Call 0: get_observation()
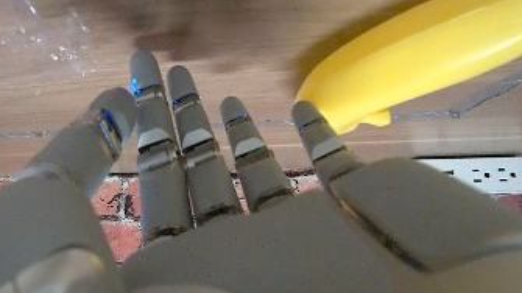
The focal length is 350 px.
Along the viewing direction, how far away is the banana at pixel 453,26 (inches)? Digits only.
5.9
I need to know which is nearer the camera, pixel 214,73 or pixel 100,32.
pixel 100,32
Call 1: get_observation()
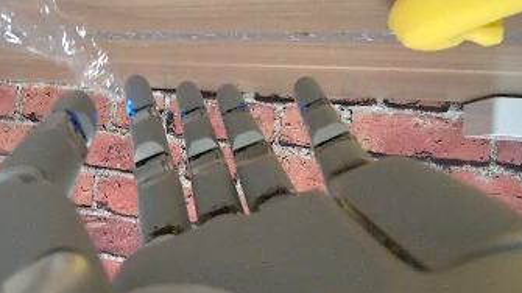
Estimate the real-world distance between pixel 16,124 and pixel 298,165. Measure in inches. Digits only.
20.5
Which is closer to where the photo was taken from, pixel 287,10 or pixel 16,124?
pixel 287,10
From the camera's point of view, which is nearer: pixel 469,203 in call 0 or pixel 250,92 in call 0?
pixel 469,203 in call 0
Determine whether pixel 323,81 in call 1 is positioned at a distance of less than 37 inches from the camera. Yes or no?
yes
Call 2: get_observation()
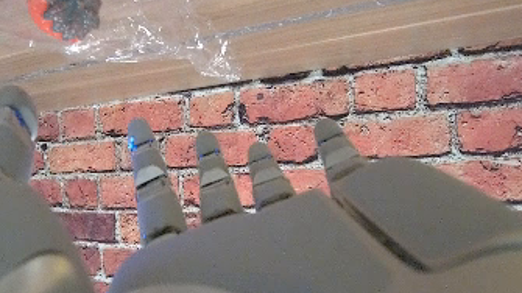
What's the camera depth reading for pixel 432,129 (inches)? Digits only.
23.9
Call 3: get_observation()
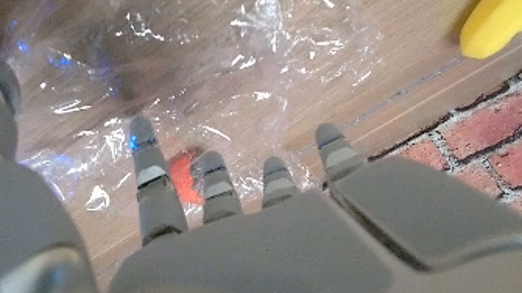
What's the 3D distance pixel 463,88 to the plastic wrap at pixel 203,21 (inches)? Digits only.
20.9
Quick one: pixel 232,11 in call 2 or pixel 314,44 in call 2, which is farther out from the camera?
pixel 314,44 in call 2
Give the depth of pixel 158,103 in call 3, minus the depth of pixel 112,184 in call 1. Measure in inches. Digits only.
-15.2
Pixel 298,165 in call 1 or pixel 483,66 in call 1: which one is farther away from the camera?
pixel 298,165 in call 1
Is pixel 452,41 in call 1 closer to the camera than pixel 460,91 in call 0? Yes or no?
yes
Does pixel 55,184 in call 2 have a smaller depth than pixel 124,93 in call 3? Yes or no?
no
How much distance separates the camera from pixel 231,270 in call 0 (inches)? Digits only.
2.5
